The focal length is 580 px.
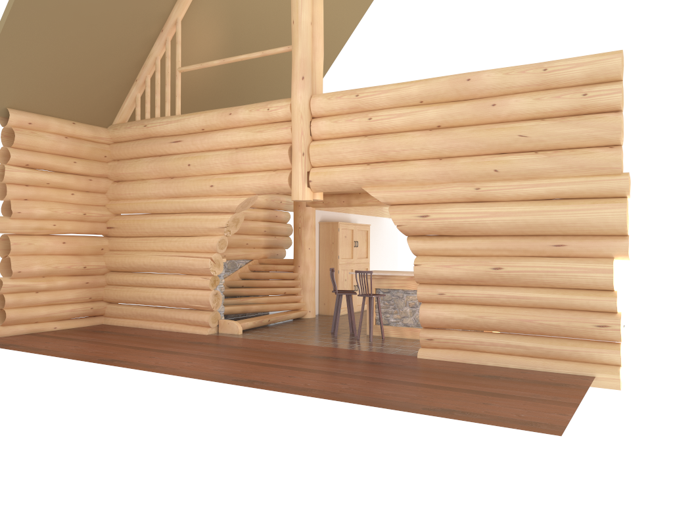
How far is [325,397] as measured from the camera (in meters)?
6.81

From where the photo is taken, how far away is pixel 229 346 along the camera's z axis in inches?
402

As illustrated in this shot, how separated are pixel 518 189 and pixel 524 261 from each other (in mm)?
1072

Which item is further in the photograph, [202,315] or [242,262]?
[242,262]

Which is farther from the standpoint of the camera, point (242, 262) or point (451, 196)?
point (242, 262)

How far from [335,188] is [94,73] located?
582cm

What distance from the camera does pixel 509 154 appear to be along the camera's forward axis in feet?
28.7

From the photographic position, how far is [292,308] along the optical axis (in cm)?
1408

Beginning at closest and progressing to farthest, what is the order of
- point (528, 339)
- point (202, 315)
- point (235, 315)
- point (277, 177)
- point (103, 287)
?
1. point (528, 339)
2. point (277, 177)
3. point (202, 315)
4. point (103, 287)
5. point (235, 315)

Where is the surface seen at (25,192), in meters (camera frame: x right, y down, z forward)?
(-6.11, -1.18, 11.44)

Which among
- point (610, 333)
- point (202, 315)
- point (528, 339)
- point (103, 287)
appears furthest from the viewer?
point (103, 287)

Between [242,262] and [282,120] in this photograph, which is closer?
[282,120]

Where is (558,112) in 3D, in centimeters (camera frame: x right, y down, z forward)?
(321, -203, 843)

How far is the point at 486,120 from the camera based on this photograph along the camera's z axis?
896 centimetres

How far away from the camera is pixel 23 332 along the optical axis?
11484mm

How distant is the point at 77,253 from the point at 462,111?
339 inches

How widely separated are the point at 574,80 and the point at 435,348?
4487 millimetres

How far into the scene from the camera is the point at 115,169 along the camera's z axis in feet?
42.4

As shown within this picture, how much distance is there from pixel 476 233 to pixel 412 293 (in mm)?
2662

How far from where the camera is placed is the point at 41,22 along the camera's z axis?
10.5 m

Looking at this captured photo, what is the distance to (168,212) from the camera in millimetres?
12292

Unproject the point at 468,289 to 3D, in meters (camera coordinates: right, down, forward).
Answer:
(2.03, 0.57, 9.00)

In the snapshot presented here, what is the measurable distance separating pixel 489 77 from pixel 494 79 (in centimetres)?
8
